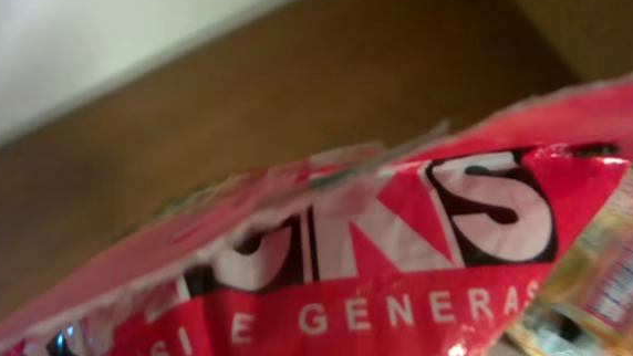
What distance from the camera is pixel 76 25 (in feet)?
0.838

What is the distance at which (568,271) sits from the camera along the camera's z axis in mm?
327

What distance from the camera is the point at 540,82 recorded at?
1.312 feet

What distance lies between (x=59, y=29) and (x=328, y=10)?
0.255m

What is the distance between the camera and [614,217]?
0.332 meters

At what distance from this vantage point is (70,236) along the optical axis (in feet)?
0.992

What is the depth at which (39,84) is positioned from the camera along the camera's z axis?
0.283 metres

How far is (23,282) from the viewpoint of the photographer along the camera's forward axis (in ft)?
0.947

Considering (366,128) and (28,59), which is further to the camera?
(366,128)

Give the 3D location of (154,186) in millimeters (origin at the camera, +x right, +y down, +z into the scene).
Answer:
(-145, 8, 322)

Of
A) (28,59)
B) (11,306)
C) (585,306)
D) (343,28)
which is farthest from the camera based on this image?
(343,28)

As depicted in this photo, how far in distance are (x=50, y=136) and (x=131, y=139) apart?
0.232ft

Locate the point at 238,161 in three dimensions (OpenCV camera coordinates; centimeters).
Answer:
(-7.3, -1.5, 33.6)

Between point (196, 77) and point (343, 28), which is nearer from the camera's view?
point (196, 77)

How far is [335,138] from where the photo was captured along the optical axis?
35.3cm

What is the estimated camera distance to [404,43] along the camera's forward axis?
0.395 m

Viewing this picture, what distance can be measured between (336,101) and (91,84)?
0.225 m

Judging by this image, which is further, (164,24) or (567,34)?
(567,34)

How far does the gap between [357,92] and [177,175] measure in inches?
7.66

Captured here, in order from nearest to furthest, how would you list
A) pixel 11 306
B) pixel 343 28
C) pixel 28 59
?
1. pixel 28 59
2. pixel 11 306
3. pixel 343 28

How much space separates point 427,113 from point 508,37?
0.491 feet

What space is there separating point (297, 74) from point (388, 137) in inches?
4.47

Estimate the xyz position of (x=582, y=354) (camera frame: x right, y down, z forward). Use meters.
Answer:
(0.233, 0.155, 0.308)
